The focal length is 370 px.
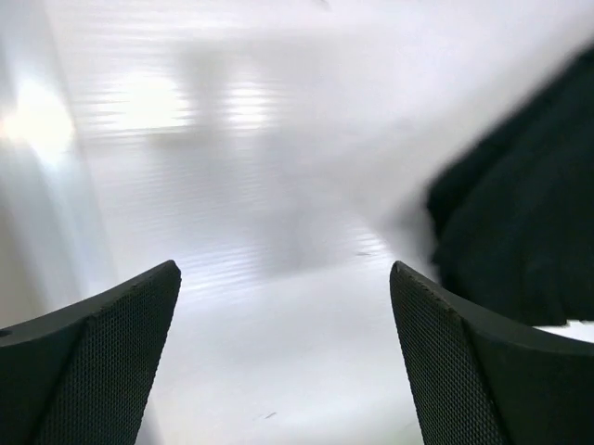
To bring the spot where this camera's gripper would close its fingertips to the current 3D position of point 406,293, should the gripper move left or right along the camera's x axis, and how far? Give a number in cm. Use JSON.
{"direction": "right", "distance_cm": 4.3}

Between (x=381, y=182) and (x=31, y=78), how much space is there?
0.737 ft

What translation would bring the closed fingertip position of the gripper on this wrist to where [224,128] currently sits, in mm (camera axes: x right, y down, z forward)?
(-40, -78, 80)

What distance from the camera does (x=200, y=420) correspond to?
0.297 metres

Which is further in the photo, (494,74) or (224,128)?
(494,74)

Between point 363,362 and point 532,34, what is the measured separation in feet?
0.922

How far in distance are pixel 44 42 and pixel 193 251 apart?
5.75 inches

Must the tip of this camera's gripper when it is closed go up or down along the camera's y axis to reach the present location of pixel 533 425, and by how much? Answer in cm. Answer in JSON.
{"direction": "down", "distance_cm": 1.8}

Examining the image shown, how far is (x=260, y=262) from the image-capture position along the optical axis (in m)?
0.264

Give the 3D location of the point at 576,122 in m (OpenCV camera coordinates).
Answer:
(0.216, -0.080, 0.278)

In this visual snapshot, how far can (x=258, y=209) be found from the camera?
251 mm

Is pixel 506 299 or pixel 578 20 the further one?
pixel 506 299

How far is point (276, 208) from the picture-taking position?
25.4 cm

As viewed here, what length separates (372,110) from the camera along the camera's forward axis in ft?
0.809

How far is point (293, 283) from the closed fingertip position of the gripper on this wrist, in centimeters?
12.8

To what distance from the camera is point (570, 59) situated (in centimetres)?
26.5

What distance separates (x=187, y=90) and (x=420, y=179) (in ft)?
0.567

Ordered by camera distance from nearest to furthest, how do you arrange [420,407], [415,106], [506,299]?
[420,407]
[415,106]
[506,299]

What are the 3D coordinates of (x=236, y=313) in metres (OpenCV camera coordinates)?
(-0.046, 0.066, 0.273)

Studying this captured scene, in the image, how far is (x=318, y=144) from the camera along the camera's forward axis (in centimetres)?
24.6

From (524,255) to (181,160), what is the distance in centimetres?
29.1

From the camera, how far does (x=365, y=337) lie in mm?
306

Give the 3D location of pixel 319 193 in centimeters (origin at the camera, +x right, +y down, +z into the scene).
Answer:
(1.6, -2.3, 25.7)

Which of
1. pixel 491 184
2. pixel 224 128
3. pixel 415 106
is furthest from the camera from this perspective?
pixel 491 184

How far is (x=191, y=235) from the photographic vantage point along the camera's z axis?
24.7 centimetres

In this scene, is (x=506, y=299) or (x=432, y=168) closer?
(x=432, y=168)

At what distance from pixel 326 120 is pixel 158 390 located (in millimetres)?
238
